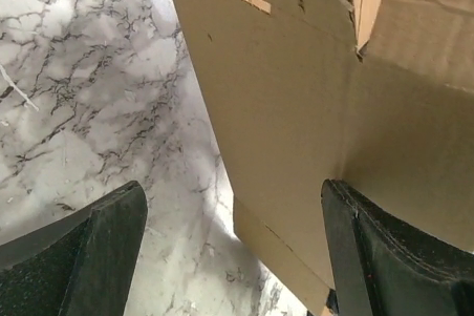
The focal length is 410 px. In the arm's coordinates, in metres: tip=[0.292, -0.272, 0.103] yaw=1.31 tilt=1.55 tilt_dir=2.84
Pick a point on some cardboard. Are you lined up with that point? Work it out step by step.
Cardboard: pixel (436, 116)
Where the gripper would land if lowered straight down: (233, 188)
Gap right in the picture ≈ -0.016 m (as if seen from straight overhead; perspective puts the point's pixel right of the landing spot)
Gap up in the picture ≈ -0.007 m (as if seen from straight overhead; perspective puts the point's pixel above the landing spot)
Picture right, in the arm's axes = (cos(yaw), sin(yaw)) = (cos(1.31), sin(1.31)) = (0.258, 0.966)
Picture up, in the arm's axes = (-sin(yaw), cos(yaw)) = (-0.966, 0.258)
Move = gap right × picture right + gap up × picture up = -0.016 × (0.258, 0.966) + (-0.007) × (-0.966, 0.258) = (0.003, -0.017) m
New position = tip + move = (0.292, -0.272) + (0.003, -0.017) = (0.295, -0.289) m
Distance to move = √(0.003² + (-0.017)²) = 0.017 m
Lined up (within 0.02 m)? 0.017 < 0.02, so yes
